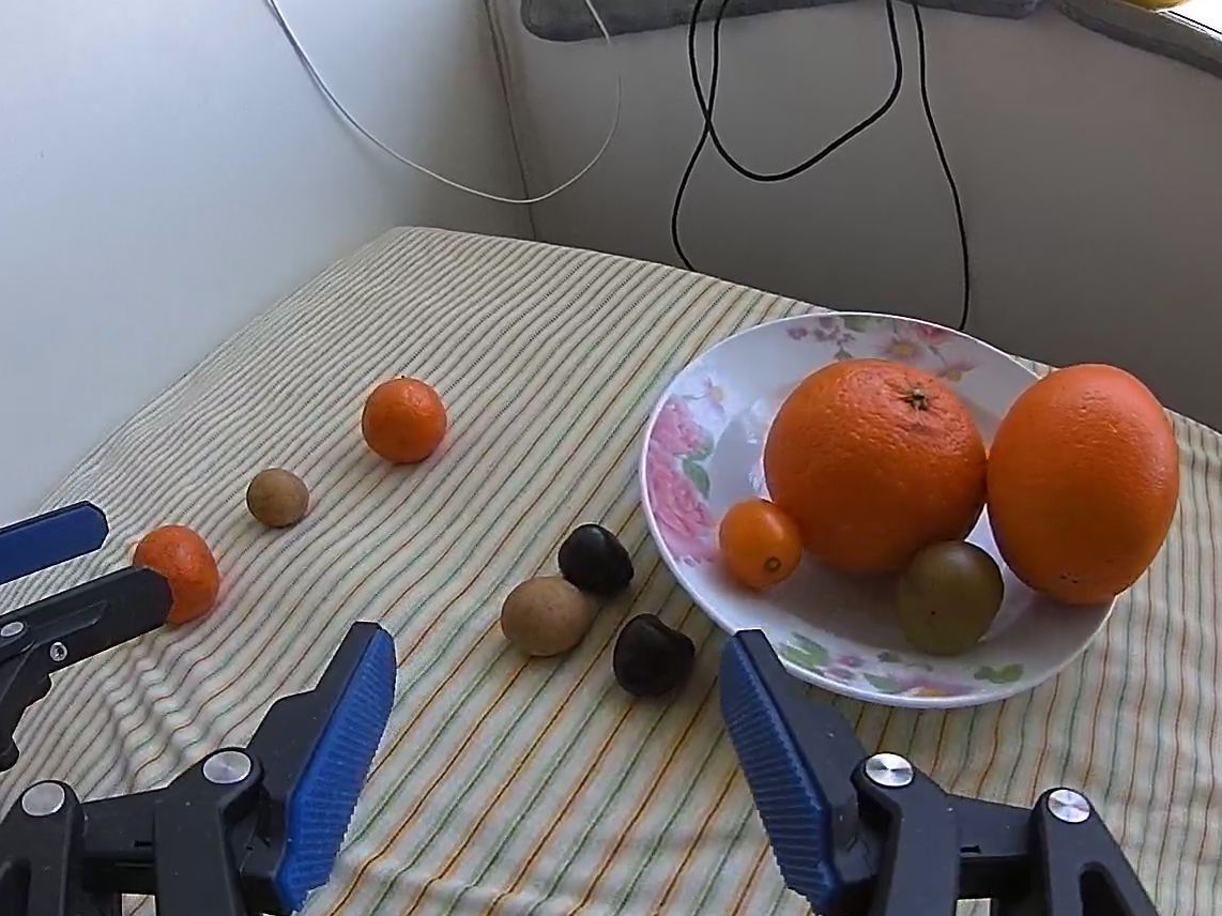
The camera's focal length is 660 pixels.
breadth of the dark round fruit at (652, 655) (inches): 1
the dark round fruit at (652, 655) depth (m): 0.18
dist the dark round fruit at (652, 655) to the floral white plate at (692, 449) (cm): 8
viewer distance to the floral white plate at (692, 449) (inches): 9
